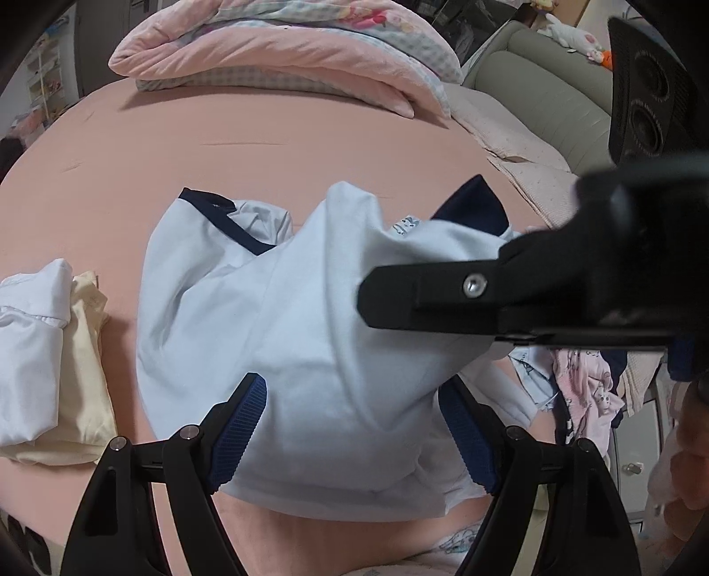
### If you measured straight from the surface at (139, 442) to the surface at (301, 129) with a ruler, what would you get? (Unit: cm)
53.7

### If you measured straight from the surface at (416, 321) to the surface at (520, 363) with a ruler, what would you get? (Unit: cm)
27.7

### If you measured straight from the surface at (268, 133) to the surface at (251, 142) with a ruler, what would you get? (Unit: cm)
4.5

### Would you say the surface at (268, 133) sits under 20 centimeters away from the camera?
No.

### Does the surface at (251, 142) lie beyond 24 centimeters of the camera?
Yes.

### Say the depth of the surface at (416, 321). (Unit: cm)
7.7

